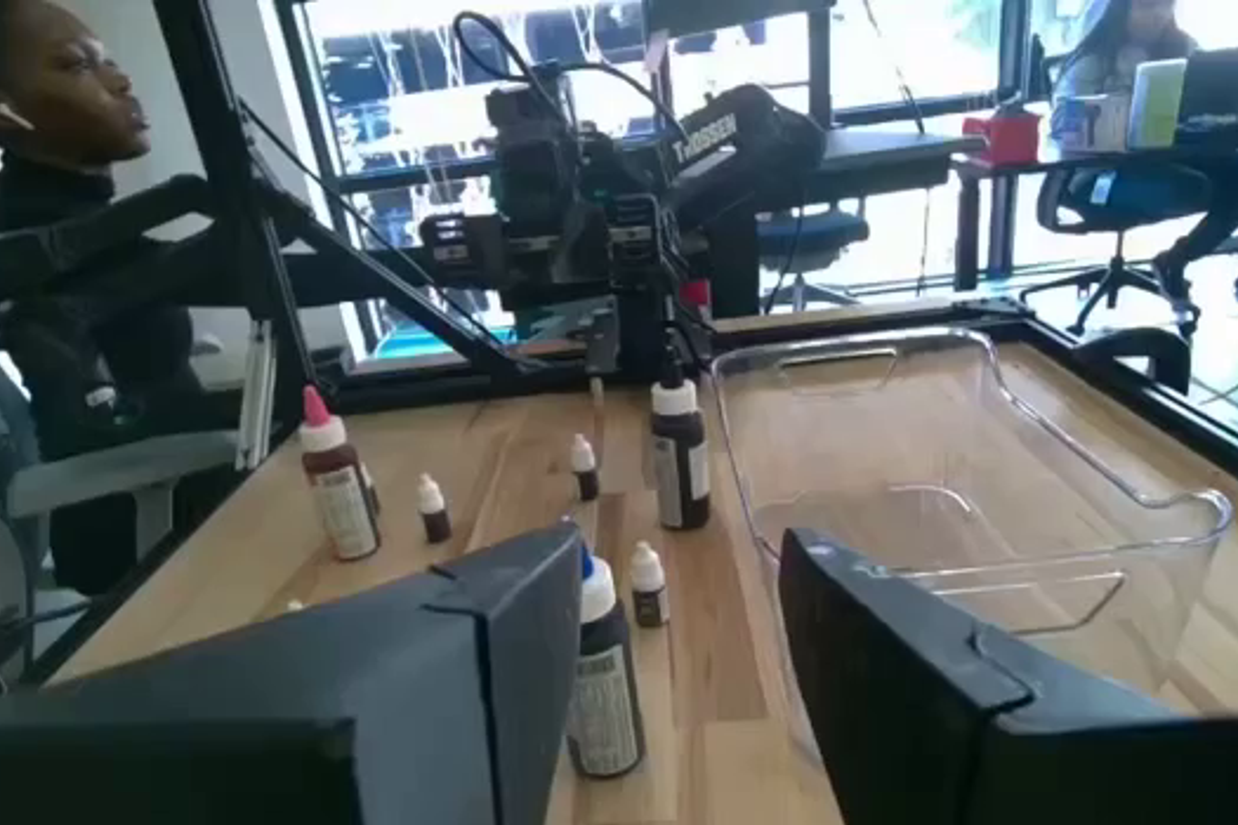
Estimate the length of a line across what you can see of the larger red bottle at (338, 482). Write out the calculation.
Actual size ≈ 11.8 cm
Edge pixels: (306, 390), (364, 557)
Size in the image = √((364 - 306)² + (557 - 390)²) = 177 px
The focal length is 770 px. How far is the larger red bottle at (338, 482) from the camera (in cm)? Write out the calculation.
Distance = focal length × actual size / size in the image = 770 × 11.8 / 177 = 51.3 cm
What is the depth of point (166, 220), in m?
0.714
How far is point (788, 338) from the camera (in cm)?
80.8
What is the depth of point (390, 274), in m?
0.727
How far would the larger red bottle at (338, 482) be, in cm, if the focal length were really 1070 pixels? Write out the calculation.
Distance = focal length × actual size / size in the image = 1070 × 11.8 / 177 = 71.3 cm
